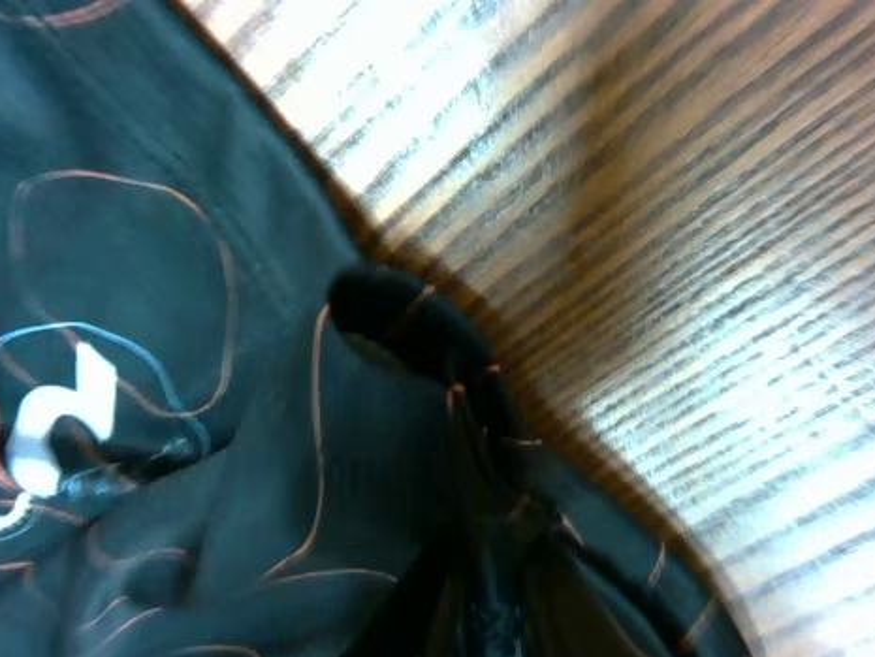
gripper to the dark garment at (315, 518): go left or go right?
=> left
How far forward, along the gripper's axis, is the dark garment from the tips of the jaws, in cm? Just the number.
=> 1.6
